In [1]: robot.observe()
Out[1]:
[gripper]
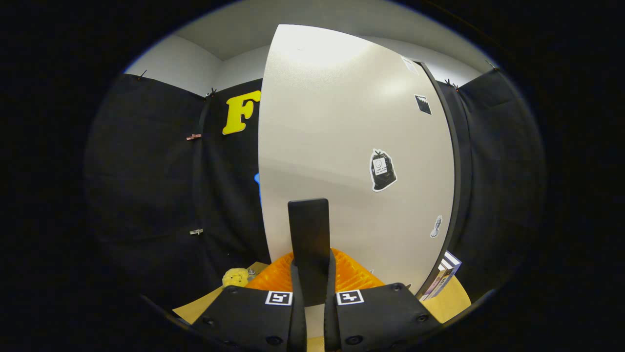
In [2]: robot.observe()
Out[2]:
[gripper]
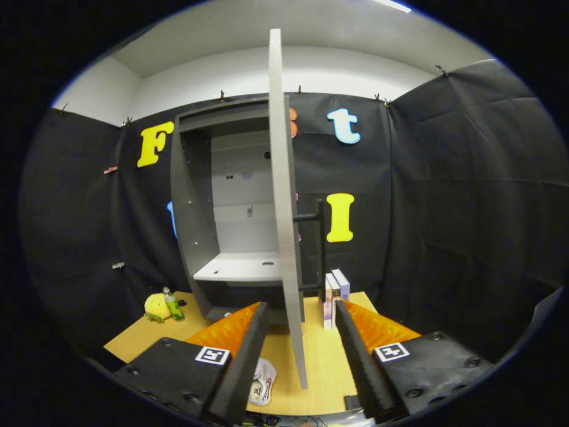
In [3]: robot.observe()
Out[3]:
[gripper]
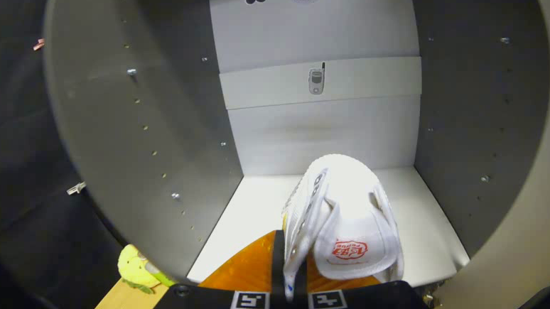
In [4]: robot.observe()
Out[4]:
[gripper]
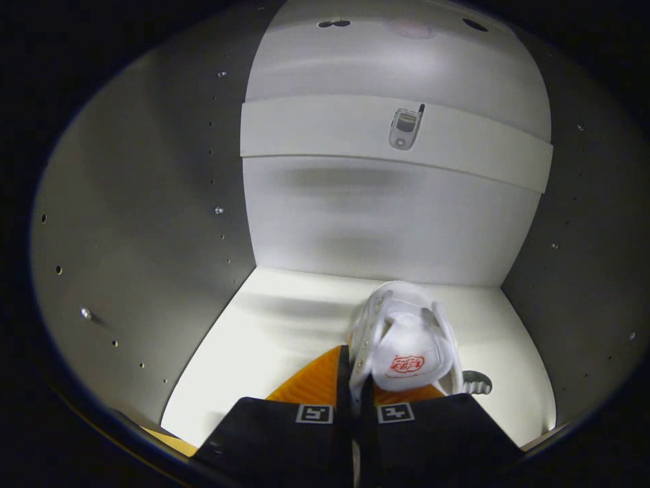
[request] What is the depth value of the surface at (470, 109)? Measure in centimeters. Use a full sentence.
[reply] The camera sees the surface at (470, 109) at a depth of 13.5 centimetres.
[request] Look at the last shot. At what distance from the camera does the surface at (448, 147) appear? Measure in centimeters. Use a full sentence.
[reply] The z-distance from the camera to the surface at (448, 147) is 16.2 centimetres.
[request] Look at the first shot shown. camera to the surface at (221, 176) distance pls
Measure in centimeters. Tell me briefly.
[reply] The surface at (221, 176) is at a depth of 76.9 centimetres.
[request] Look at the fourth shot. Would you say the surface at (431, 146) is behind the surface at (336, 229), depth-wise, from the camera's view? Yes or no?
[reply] no
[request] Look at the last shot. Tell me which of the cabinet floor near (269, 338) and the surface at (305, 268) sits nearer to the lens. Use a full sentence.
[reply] For the cabinet floor near (269, 338) versus the surface at (305, 268), closer to the camera is the cabinet floor near (269, 338).
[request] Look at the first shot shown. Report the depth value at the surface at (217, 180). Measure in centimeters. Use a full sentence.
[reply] Seen from the camera, the surface at (217, 180) lies at a depth of 76.9 centimetres.
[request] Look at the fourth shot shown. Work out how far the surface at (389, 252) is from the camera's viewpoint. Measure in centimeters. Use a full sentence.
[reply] Relative to the camera, the surface at (389, 252) sits at a depth of 23.3 centimetres.
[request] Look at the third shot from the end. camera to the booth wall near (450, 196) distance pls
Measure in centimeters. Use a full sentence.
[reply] From where the picture was taken, the booth wall near (450, 196) is about 56.4 centimetres away.
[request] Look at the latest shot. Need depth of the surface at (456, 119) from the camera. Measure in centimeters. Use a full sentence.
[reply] The distance from the camera to the surface at (456, 119) is 14.6 centimetres.
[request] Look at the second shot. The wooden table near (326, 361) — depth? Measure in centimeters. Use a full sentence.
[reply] Relative to the camera, the wooden table near (326, 361) sits at a depth of 41.3 centimetres.
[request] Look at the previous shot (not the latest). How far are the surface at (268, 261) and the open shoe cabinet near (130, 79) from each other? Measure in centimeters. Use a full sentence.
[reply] From the surface at (268, 261) to the open shoe cabinet near (130, 79) it is 21.3 centimetres.
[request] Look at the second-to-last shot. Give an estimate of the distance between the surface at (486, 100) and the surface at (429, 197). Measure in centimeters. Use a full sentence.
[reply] The 3D distance between the surface at (486, 100) and the surface at (429, 197) comes to 20.9 centimetres.
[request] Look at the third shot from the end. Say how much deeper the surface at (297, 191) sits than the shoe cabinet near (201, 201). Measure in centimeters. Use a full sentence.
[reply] Measured from the camera, the surface at (297, 191) sits behind the shoe cabinet near (201, 201) by 24.7 centimetres.
